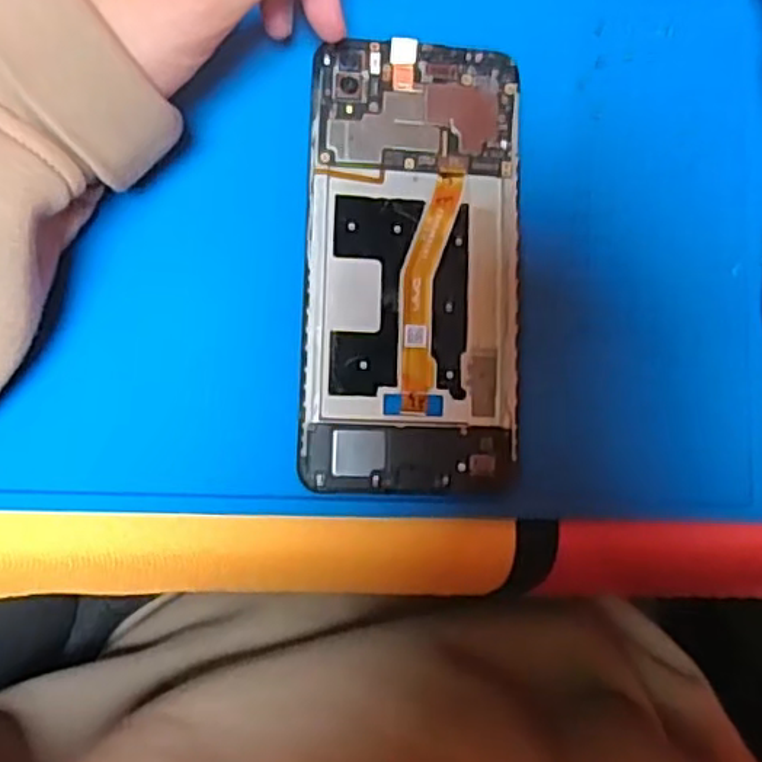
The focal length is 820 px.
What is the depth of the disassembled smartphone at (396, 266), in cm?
27.2
